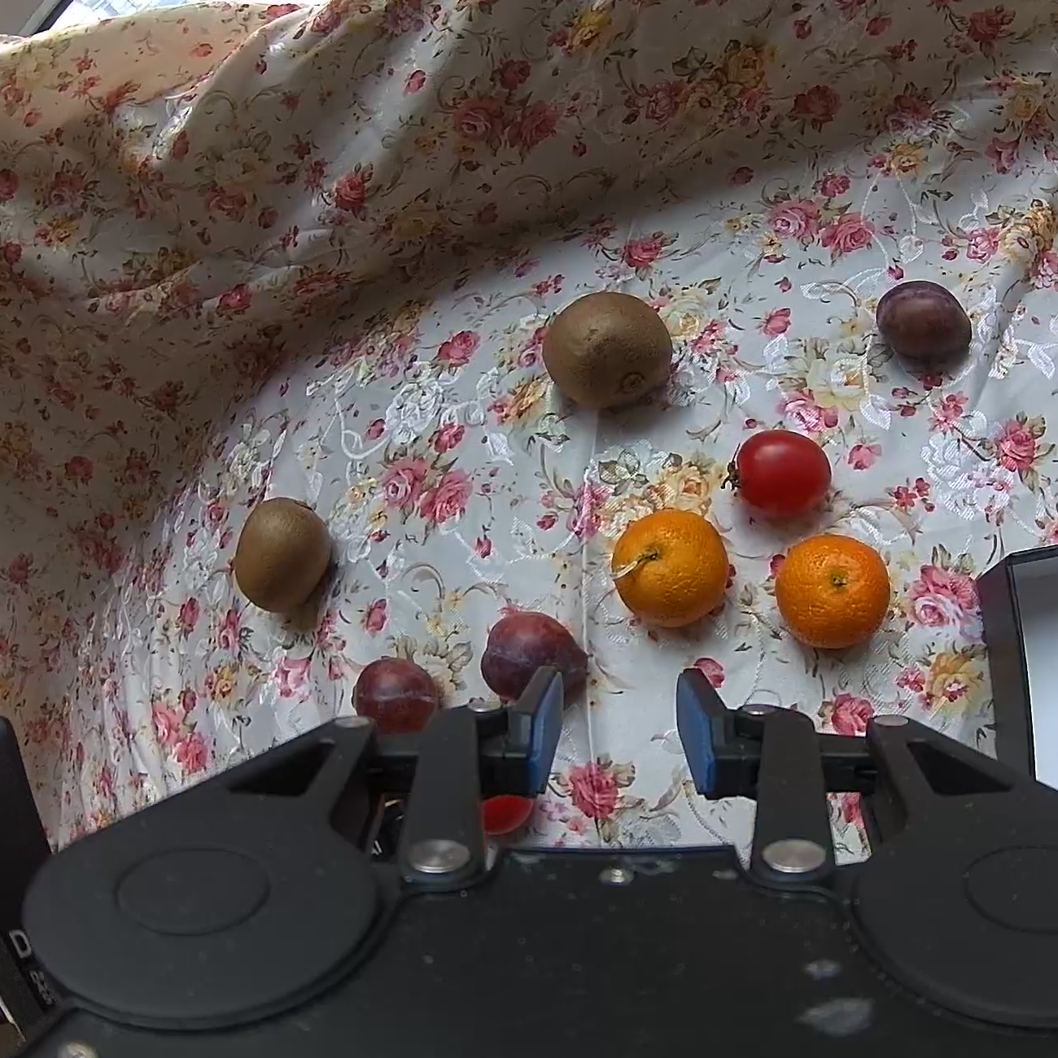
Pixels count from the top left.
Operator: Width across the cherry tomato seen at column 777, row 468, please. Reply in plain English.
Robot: Somewhere near 3.6 centimeters.
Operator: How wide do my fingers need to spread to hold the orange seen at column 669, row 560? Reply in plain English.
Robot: 4.1 centimeters
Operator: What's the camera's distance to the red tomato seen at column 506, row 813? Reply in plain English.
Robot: Around 21.0 centimeters.
